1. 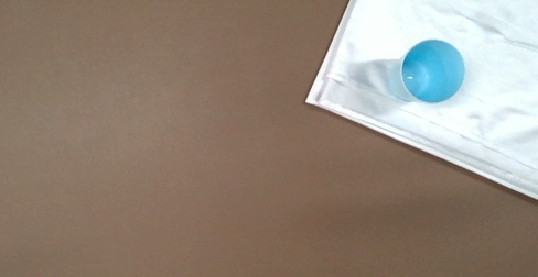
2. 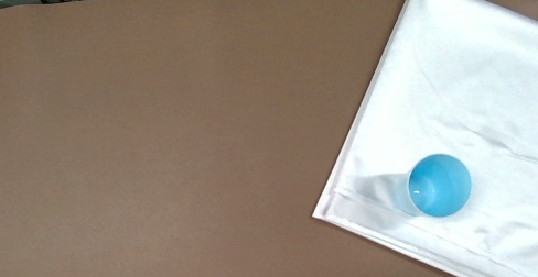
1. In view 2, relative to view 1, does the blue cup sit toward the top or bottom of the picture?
bottom
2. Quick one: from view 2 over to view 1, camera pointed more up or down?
down
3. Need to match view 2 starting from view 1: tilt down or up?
up
